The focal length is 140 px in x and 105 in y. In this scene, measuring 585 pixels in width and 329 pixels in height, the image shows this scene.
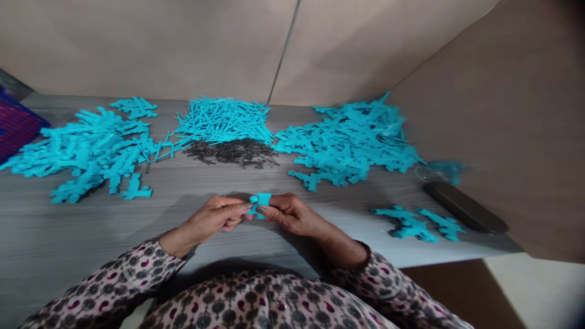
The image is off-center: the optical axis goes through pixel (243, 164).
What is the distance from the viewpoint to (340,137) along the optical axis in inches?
16.93

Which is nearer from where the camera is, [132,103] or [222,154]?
[222,154]

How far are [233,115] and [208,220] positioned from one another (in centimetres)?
38.1

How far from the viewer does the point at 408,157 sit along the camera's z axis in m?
0.406

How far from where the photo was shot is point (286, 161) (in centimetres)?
38.3

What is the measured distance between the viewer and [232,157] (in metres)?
0.378

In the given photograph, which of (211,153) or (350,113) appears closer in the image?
(211,153)

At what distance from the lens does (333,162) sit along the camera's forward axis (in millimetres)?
358

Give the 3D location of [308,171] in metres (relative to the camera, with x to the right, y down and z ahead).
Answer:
(0.166, 0.025, 0.367)

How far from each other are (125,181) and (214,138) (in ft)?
0.828

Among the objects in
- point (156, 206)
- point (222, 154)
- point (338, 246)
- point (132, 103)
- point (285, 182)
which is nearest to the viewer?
point (338, 246)

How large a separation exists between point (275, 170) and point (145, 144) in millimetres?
350

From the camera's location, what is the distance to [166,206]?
0.295m

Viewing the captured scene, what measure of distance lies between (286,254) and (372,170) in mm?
360

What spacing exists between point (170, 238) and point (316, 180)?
1.086ft

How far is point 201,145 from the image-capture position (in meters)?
0.394

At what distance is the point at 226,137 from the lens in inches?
15.92

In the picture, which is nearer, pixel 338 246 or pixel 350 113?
pixel 338 246

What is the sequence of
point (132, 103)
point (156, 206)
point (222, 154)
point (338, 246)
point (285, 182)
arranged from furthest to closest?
point (132, 103) → point (222, 154) → point (285, 182) → point (156, 206) → point (338, 246)

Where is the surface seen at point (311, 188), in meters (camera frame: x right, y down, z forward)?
(0.161, 0.074, 0.338)

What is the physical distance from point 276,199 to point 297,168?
185 mm

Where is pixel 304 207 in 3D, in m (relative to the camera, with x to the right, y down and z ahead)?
(0.090, 0.084, 0.210)

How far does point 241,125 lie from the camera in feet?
1.408
